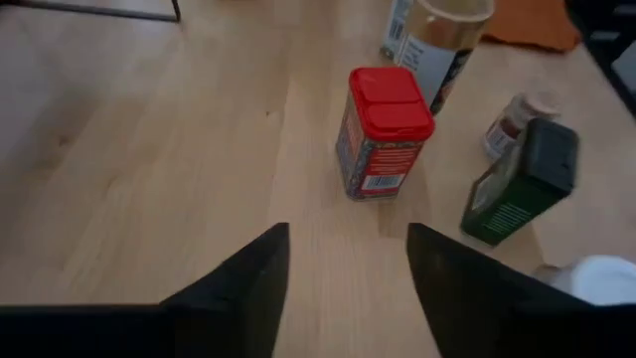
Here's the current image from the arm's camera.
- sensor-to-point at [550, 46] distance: 0.413 m
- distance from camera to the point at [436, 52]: 0.242 m
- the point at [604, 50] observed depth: 0.619 m
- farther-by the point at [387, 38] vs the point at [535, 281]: 0.297 m
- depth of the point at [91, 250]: 0.222 m
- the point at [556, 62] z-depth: 0.402 m
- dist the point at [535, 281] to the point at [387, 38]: 0.351 m
